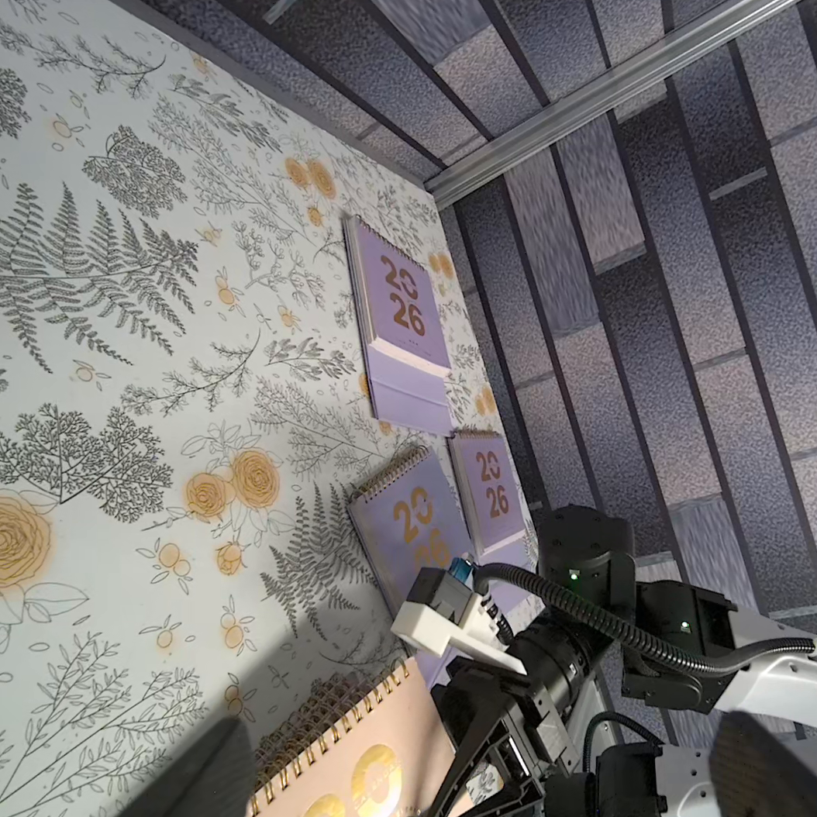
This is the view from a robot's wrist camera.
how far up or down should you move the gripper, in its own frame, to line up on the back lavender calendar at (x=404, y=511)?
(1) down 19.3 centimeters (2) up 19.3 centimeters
1

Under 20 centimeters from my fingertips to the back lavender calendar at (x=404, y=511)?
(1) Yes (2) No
2

